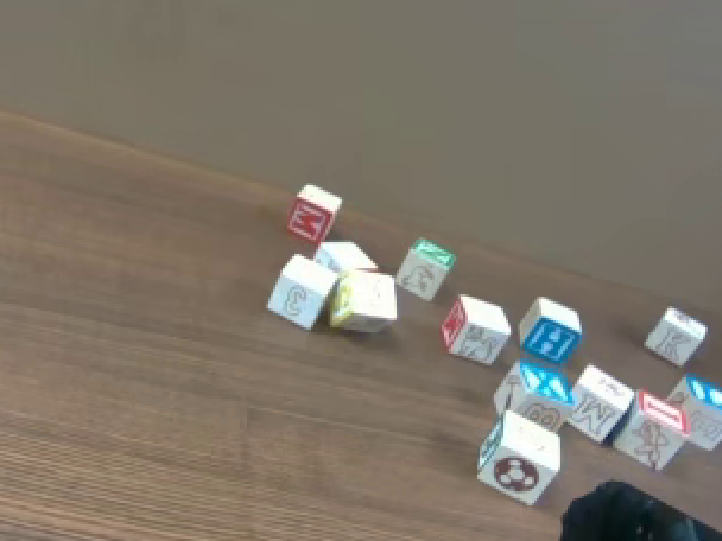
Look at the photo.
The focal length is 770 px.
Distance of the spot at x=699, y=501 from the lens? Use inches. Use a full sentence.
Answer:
Looking through the camera, the spot at x=699, y=501 is about 19.5 in away.
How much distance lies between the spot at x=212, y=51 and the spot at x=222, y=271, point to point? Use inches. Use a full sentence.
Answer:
The actual distance between the spot at x=212, y=51 and the spot at x=222, y=271 is close to 7.6 in.
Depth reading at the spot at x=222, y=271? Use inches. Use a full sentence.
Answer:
The range from the camera to the spot at x=222, y=271 is 19.5 in.
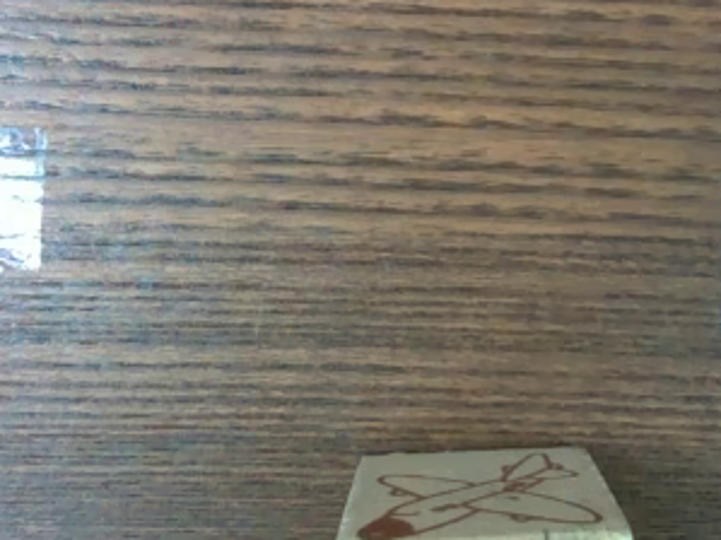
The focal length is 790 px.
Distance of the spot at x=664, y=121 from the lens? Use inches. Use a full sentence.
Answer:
Looking through the camera, the spot at x=664, y=121 is about 3.9 in away.
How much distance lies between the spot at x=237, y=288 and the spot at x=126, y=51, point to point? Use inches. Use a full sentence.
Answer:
The actual distance between the spot at x=237, y=288 and the spot at x=126, y=51 is close to 1.3 in.
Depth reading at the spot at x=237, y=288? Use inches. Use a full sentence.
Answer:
The range from the camera to the spot at x=237, y=288 is 4.2 in.
